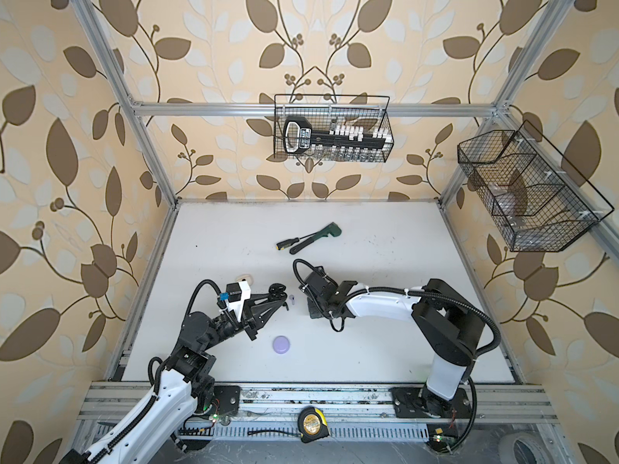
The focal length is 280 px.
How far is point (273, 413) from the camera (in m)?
0.739
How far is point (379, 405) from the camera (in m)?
0.759
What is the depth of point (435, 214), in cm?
119.5
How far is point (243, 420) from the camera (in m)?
0.726
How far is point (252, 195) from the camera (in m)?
1.245
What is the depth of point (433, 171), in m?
1.137
